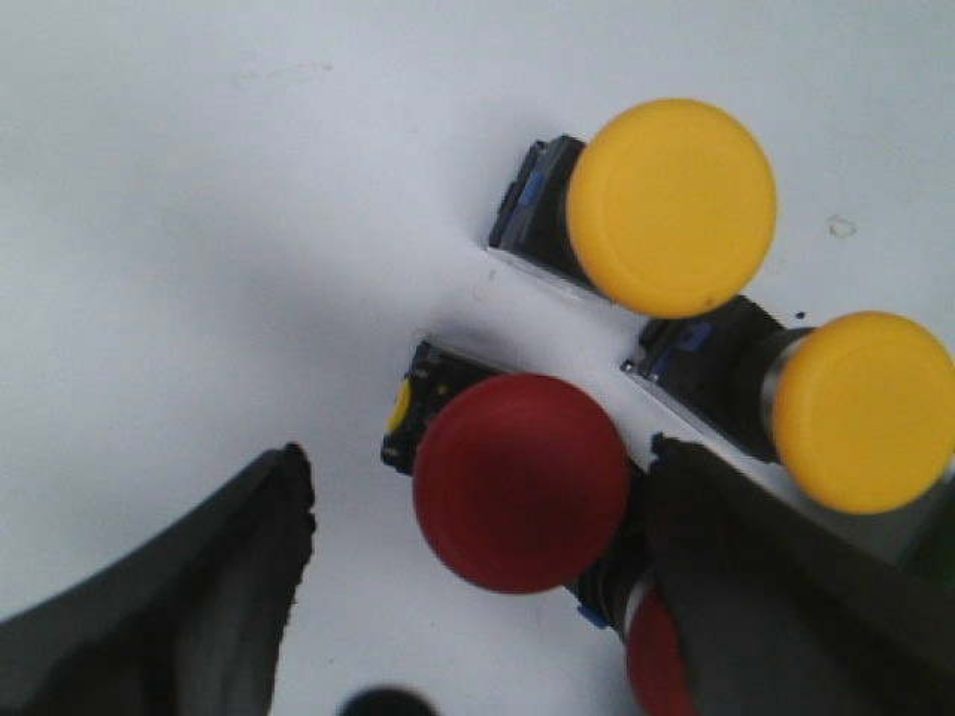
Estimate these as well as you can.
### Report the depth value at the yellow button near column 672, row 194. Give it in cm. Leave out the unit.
12.8

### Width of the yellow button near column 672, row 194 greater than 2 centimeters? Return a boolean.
true

